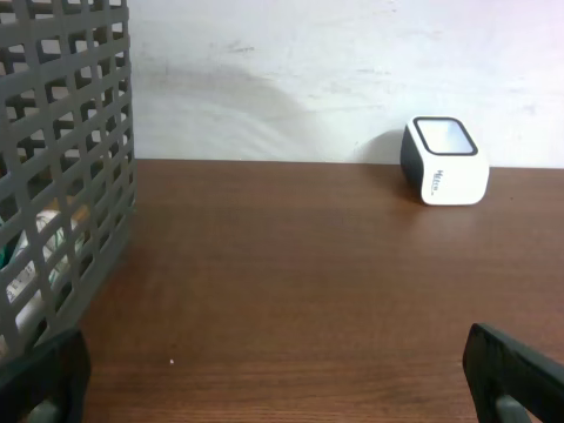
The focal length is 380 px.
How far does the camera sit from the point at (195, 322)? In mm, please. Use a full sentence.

The point at (195, 322) has a depth from the camera of 319mm.

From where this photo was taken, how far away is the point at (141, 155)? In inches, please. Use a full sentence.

The camera sees the point at (141, 155) at a depth of 24.4in.

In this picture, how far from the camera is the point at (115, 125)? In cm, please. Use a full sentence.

The point at (115, 125) is at a depth of 33.3cm.

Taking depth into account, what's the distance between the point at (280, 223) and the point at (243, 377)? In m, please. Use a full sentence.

Between the point at (280, 223) and the point at (243, 377), the distance is 0.213m.

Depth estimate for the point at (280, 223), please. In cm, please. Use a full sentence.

The estimated depth of the point at (280, 223) from the camera is 45.9cm.

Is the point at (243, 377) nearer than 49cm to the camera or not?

yep

